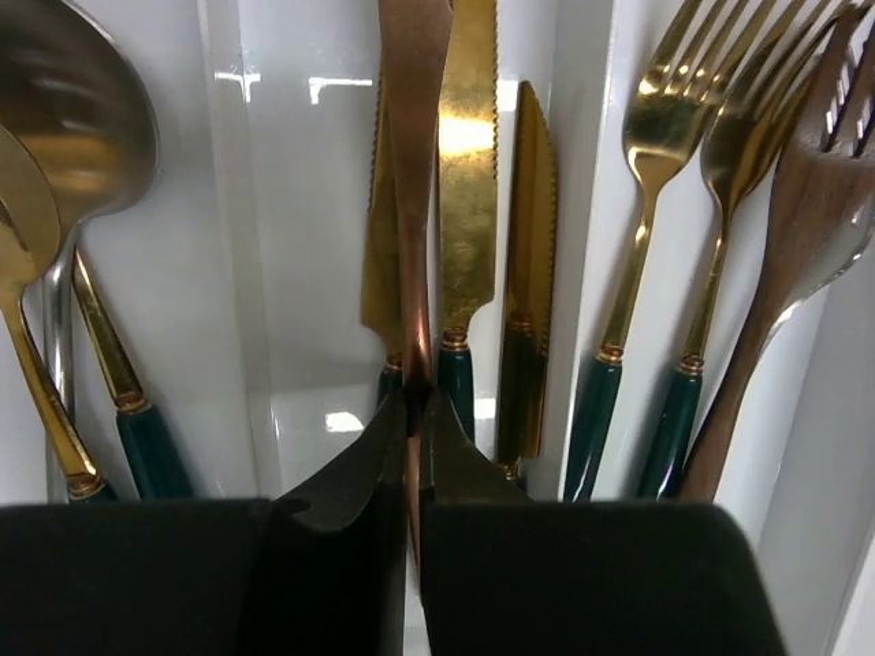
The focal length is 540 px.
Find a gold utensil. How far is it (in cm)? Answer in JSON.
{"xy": [527, 283], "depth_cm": 15.1}
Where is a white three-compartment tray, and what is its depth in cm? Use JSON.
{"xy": [229, 274], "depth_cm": 14.0}
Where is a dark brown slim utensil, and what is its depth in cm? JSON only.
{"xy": [825, 178], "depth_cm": 13.5}
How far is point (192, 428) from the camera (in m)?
0.153
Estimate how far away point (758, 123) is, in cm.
14.0
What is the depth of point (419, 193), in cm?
12.2
